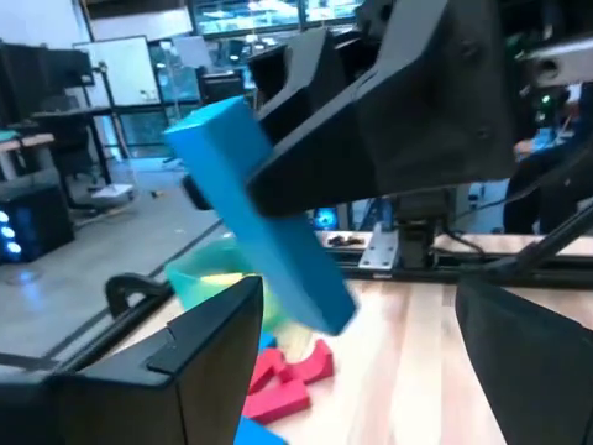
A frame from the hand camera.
- What's the forward offset of the blue block at (219, 142) from the fingertips along the tool axis?
- Approximately 1.0 cm.
- Compared with the jaws, is the red block at (282, 401) on the left or the right?
- That's left.
- Relative to my gripper, is the blue block at (219, 142) on the left or the right?
- From what I can see, left.
- up or down, end-effector frame, gripper line to the blue block at (219, 142), how far
- The blue block at (219, 142) is 4.0 cm up.
- My hand camera: how far up or down to the red block at (282, 401) from my aim?
- 23.5 cm down in the tool frame.
